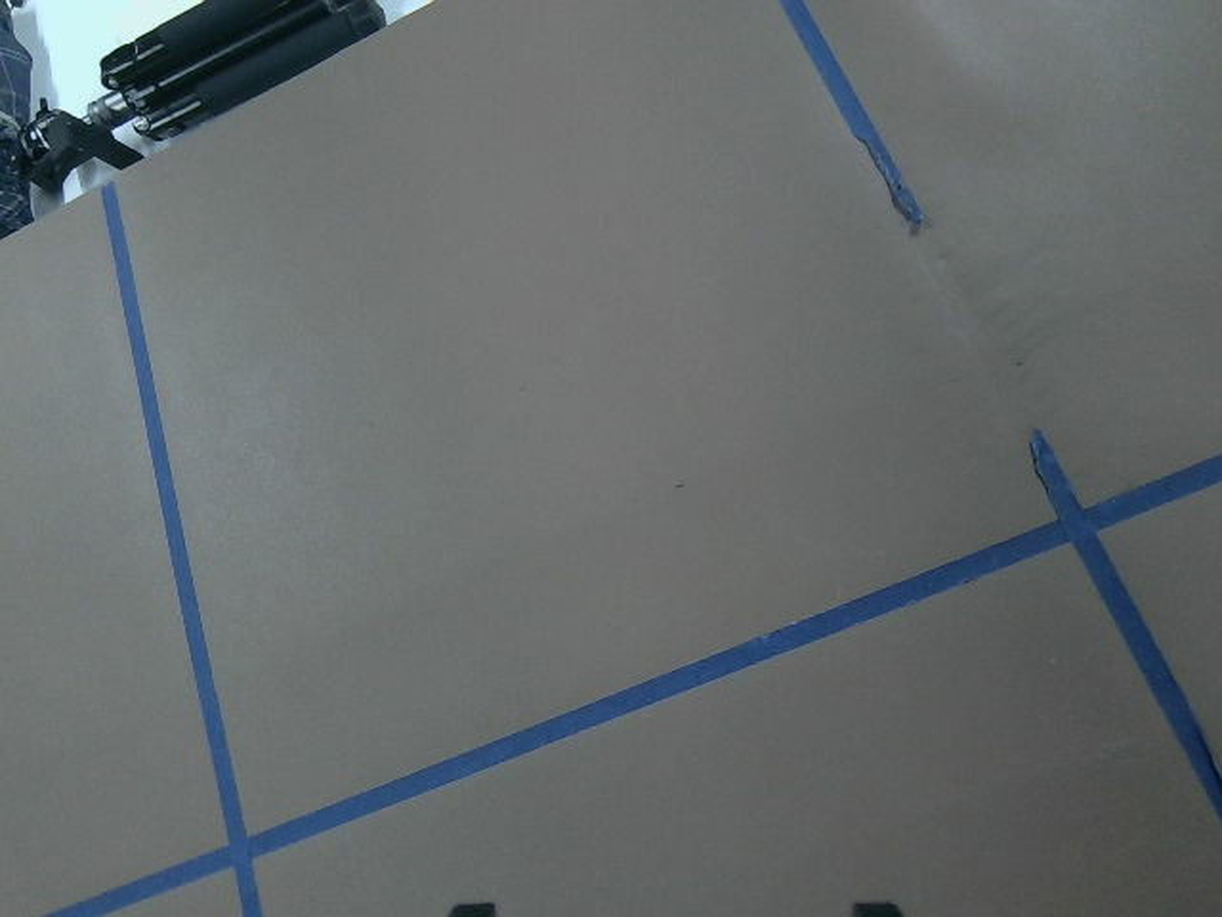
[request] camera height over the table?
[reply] 39.3cm
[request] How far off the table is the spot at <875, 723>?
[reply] 0.0cm
